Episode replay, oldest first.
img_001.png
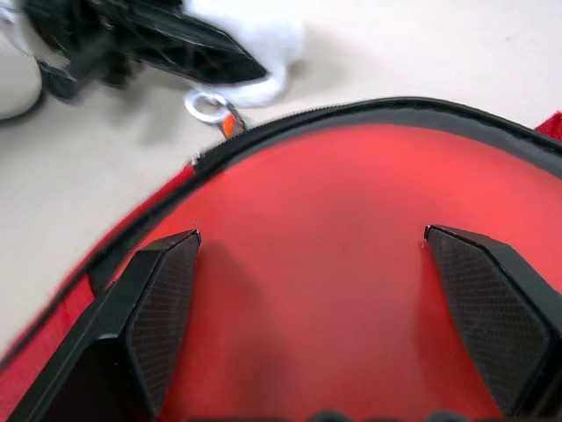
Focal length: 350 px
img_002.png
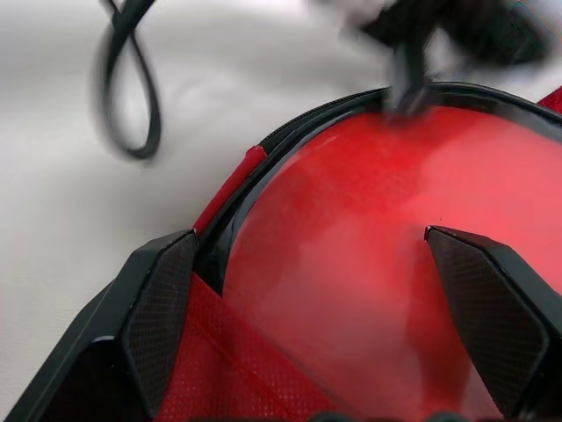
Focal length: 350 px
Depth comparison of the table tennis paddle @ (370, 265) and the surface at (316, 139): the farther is the surface at (316, 139).
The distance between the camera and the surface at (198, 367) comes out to 0.080 meters.
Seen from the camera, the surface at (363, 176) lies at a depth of 0.121 meters.
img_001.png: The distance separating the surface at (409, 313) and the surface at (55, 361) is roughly 0.082 meters.
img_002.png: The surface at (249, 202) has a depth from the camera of 0.108 meters.
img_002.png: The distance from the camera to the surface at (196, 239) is 0.093 meters.
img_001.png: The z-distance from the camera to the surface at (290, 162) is 0.125 meters.
